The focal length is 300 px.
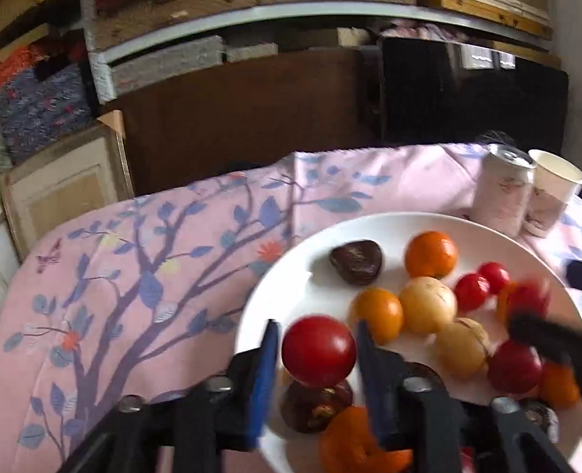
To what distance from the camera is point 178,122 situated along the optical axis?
2.896 ft

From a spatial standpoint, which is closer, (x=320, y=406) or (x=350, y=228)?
(x=320, y=406)

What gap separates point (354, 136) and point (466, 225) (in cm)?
80.2

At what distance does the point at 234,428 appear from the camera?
0.066m

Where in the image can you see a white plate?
(306, 285)

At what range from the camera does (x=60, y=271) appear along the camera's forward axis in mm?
312

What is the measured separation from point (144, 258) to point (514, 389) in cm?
35.9

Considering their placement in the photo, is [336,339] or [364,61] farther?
[364,61]

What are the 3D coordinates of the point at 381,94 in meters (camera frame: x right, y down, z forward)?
(0.277, -0.455, 0.840)

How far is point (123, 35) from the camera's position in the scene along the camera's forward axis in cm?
68.3

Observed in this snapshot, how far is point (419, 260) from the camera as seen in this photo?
20.7 cm

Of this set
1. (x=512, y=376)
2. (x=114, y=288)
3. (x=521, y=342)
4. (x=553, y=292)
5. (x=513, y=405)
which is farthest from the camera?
(x=114, y=288)

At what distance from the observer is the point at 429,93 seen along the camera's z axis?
0.825 meters

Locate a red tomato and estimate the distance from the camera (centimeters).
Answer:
[318, 351], 10.0 centimeters

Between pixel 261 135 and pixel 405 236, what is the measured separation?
2.580ft

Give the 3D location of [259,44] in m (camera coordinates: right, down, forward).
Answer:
(-0.118, -0.648, 0.852)

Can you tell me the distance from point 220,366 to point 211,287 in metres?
0.086

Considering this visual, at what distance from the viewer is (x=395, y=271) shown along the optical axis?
0.781ft

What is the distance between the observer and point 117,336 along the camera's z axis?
225mm
